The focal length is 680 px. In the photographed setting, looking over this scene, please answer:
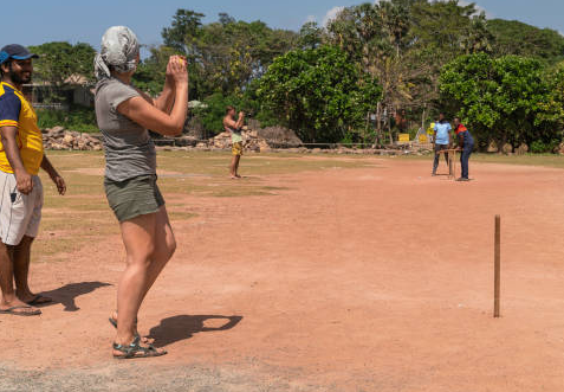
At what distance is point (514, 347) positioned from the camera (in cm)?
490

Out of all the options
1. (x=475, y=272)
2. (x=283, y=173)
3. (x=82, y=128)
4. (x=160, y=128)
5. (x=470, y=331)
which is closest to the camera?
(x=160, y=128)

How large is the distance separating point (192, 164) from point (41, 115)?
3544cm

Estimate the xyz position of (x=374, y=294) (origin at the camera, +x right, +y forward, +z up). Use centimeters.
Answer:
(90, 667, -96)

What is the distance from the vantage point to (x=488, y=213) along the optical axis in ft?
41.8

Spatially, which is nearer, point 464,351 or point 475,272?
point 464,351

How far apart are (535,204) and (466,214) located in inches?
95.9

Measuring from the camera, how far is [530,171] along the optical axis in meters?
25.6

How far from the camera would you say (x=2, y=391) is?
13.5 feet

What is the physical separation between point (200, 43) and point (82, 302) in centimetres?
5616

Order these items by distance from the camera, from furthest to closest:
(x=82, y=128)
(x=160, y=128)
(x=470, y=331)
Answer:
1. (x=82, y=128)
2. (x=470, y=331)
3. (x=160, y=128)

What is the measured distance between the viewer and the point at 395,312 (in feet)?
19.6

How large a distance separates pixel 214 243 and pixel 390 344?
4.90 m

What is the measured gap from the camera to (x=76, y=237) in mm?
9972

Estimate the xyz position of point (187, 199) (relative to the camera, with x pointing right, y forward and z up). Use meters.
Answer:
(-2.03, 14.79, -0.07)

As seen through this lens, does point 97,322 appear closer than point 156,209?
No

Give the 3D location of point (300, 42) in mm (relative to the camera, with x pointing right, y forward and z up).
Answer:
(1588, 56966, 12893)

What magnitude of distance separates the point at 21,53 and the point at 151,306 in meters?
2.46

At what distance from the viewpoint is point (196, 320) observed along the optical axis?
5.79 meters

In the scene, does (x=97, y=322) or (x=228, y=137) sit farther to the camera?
(x=228, y=137)

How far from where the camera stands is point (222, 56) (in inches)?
2342

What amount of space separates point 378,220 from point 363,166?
57.5 ft

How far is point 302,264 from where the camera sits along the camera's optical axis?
8126 millimetres
